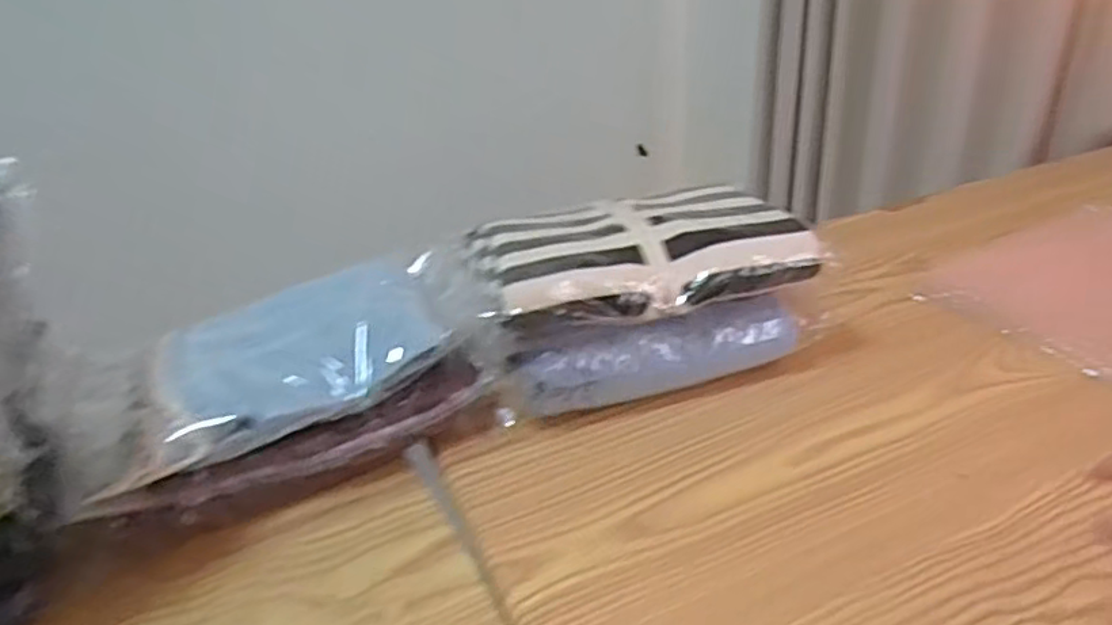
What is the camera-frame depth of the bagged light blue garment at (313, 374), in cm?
54.4
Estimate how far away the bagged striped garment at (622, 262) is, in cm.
60.6
